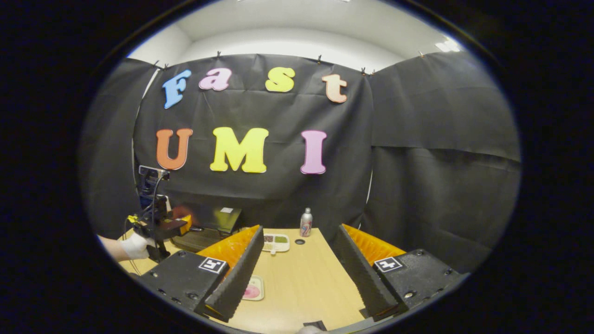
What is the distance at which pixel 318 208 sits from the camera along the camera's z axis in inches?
37.47

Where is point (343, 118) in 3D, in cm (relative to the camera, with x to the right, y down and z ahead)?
(31.4, -42.0, 94.8)

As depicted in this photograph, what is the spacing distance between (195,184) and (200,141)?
1.037 feet

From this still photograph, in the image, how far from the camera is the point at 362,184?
3.251ft

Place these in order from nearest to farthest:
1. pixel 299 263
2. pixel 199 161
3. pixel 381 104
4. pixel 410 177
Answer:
pixel 299 263, pixel 410 177, pixel 199 161, pixel 381 104

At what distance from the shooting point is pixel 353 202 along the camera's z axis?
995 millimetres

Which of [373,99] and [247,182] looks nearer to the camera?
[247,182]

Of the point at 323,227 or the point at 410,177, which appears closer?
the point at 410,177

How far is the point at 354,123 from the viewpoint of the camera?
3.208 feet

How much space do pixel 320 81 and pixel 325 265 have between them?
1.332m

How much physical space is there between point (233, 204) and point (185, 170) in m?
0.400

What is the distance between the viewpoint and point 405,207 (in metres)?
0.650

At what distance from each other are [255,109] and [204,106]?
1.233 feet

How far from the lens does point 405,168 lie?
0.683 m

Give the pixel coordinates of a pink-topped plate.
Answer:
(253, 290)

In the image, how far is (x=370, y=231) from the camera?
890 mm

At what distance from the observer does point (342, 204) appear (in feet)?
3.217

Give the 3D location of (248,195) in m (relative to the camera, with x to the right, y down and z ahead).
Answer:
(-0.305, 0.174, 0.861)
